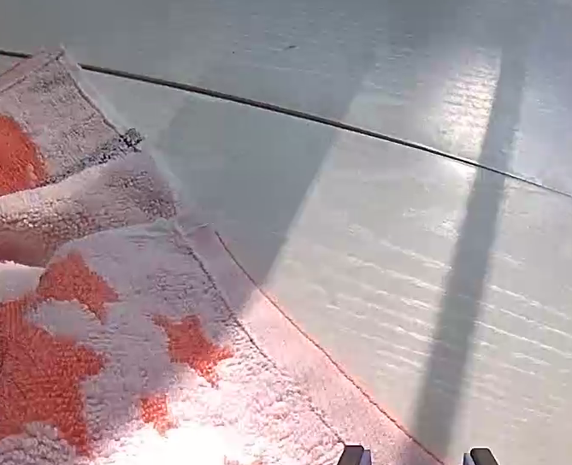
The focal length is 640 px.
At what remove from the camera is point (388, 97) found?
26.9 cm

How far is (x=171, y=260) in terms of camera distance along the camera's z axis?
0.653 feet

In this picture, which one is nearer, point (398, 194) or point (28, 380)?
point (28, 380)

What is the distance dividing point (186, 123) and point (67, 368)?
0.133m

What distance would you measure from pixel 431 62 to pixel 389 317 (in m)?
0.141

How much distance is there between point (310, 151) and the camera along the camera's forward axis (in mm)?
248

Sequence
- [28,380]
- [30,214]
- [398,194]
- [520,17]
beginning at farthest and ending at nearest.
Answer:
1. [520,17]
2. [398,194]
3. [30,214]
4. [28,380]

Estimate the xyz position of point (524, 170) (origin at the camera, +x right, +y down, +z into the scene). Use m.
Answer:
(0.092, -0.026, 0.238)

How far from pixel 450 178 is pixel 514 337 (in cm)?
7.2

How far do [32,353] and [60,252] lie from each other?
0.037 meters

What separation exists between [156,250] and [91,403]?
5.8 cm

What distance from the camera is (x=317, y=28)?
1.004ft

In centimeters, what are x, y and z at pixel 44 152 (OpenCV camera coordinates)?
(-10.2, -3.5, 25.3)

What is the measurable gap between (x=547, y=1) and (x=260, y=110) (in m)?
0.187

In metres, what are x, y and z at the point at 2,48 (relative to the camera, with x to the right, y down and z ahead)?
(-0.159, -0.103, 0.320)

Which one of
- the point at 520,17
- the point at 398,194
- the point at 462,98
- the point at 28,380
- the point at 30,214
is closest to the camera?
the point at 28,380

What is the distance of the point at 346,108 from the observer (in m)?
0.264

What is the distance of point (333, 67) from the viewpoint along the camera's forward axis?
0.284 metres

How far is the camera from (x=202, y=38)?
30.6 centimetres

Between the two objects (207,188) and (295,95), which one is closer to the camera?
(207,188)

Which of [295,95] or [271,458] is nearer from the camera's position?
[271,458]

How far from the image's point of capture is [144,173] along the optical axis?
23.5 cm

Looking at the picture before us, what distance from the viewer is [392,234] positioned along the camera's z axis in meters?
0.219
